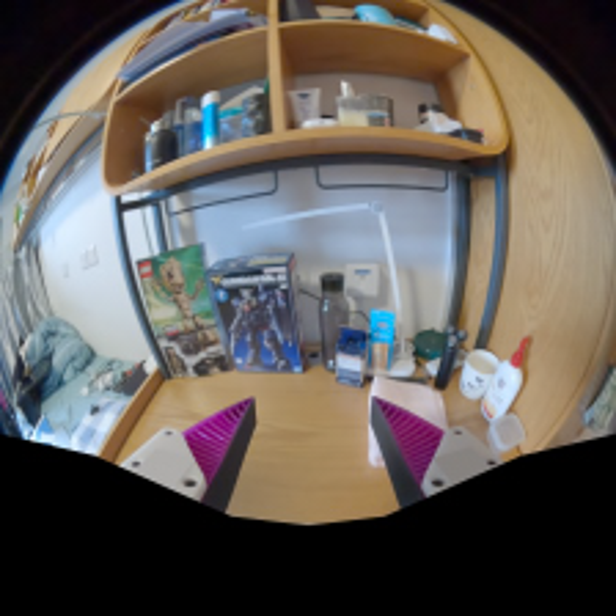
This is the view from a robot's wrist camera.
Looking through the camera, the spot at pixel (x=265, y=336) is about 23 in away.
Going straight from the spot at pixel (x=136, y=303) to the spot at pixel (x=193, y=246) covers 9 in.
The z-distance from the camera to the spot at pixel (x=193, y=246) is 21 in.
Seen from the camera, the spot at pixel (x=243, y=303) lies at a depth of 21 in.
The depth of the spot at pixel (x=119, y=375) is 33 in.
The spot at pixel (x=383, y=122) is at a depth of 15 in.
